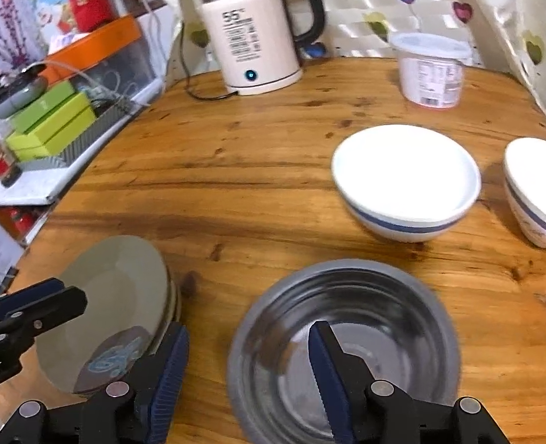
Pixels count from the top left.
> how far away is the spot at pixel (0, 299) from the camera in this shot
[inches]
About 5.5 inches.
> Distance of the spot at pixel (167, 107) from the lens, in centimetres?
About 56.1 centimetres.
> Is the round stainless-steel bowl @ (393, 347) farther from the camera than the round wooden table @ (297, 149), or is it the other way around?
The round wooden table.
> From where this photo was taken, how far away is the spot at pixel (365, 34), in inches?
About 20.4 inches.
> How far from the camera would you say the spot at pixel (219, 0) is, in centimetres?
About 38.7 centimetres.
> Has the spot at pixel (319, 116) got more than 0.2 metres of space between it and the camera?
Yep.
